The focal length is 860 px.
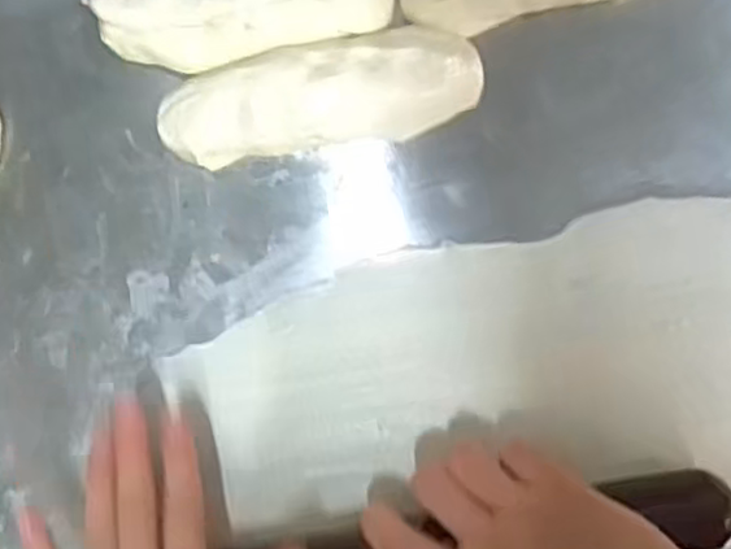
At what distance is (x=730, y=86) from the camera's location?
44.0 centimetres

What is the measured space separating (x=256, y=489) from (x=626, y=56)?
0.973 ft

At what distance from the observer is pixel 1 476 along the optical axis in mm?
458

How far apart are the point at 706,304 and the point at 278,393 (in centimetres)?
22.3

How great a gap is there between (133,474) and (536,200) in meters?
0.24

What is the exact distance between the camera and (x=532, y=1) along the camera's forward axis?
433 millimetres

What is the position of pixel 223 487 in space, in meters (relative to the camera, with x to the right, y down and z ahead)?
(-0.074, 0.112, 0.449)

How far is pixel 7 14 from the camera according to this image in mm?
472

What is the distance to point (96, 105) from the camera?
18.43 inches

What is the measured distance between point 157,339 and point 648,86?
11.35 inches

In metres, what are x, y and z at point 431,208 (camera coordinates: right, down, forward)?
(0.035, -0.035, 0.459)

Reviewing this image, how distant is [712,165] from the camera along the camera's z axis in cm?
44.0

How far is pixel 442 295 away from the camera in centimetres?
45.0

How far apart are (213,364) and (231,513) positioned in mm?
78

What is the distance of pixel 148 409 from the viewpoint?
0.45 meters

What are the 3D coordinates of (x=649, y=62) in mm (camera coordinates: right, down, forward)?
(147, -109, 451)

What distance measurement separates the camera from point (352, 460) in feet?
1.46

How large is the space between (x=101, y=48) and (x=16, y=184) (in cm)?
8.8
